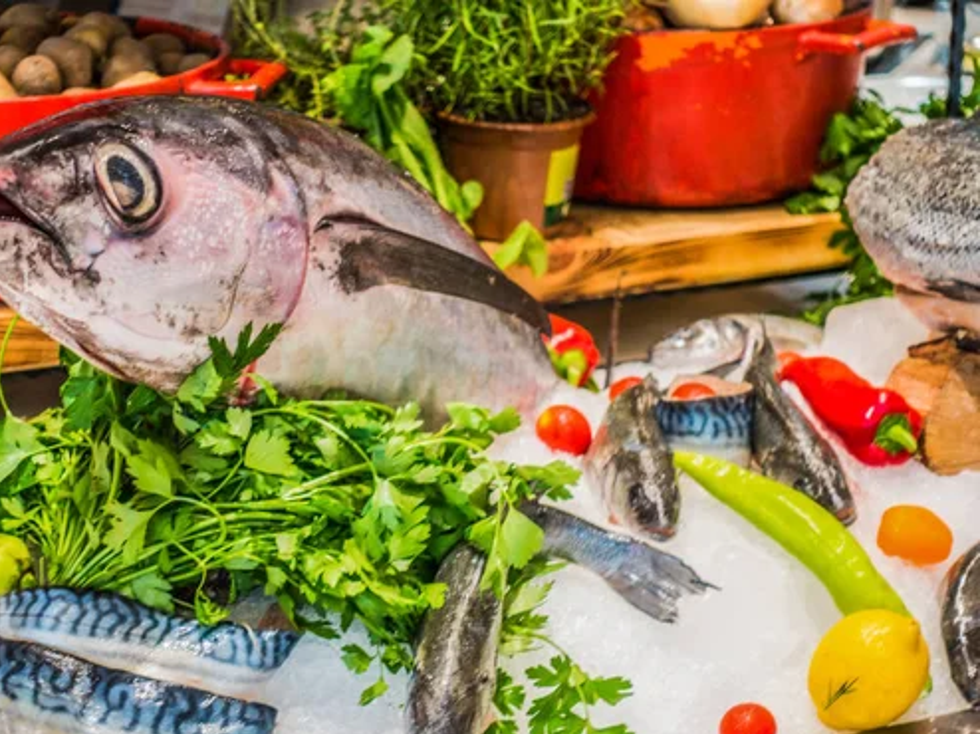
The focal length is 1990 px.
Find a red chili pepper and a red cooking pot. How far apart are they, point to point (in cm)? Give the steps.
Red chili pepper: pixel (857, 409), depth: about 133.4 cm
Red cooking pot: pixel (723, 110), depth: about 164.6 cm
Difference across the image: about 24.8 cm
Depth difference = 164.6 - 133.4 = 31.2 cm
Total distance = sqrt(difference across the image^2 + depth difference^2) = sqrt(24.8^2 + 31.2^2) = 39.9 cm
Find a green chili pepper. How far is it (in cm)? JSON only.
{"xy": [798, 532], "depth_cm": 121.1}
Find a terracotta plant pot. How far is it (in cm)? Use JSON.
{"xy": [514, 169], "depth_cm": 158.4}
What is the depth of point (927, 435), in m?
1.327
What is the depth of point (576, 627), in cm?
115.8
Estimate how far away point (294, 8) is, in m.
1.664
